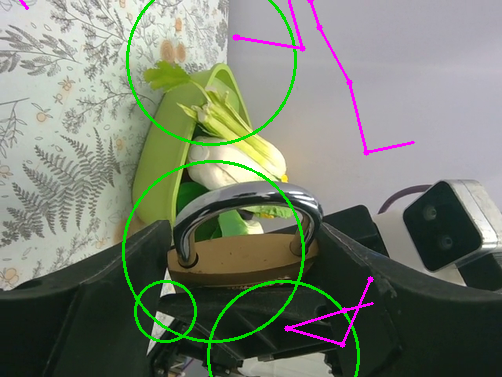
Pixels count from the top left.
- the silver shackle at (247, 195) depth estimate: 4 inches
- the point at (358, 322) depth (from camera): 4 inches
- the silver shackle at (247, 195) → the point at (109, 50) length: 13 inches
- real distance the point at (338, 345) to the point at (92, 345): 3 inches
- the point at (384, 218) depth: 8 inches
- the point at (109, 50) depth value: 13 inches
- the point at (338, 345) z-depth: 4 inches
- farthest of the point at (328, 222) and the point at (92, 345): the point at (328, 222)
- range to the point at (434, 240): 7 inches
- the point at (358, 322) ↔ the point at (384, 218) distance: 5 inches
